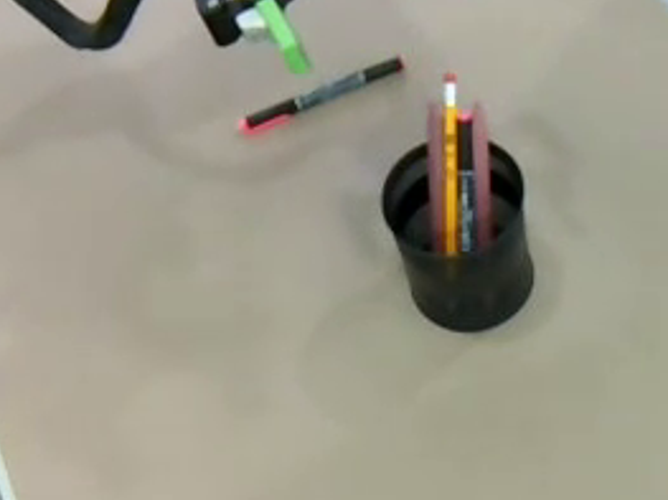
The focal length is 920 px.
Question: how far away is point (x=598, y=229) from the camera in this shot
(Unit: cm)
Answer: 59.8 cm

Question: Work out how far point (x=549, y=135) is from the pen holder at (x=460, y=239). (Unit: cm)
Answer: 14.0 cm

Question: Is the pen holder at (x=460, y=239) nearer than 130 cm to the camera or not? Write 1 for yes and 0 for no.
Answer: 1

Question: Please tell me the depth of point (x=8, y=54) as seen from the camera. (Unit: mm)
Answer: 845 mm

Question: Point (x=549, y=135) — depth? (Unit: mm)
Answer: 646 mm

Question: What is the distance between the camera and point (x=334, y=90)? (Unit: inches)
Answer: 27.8 in

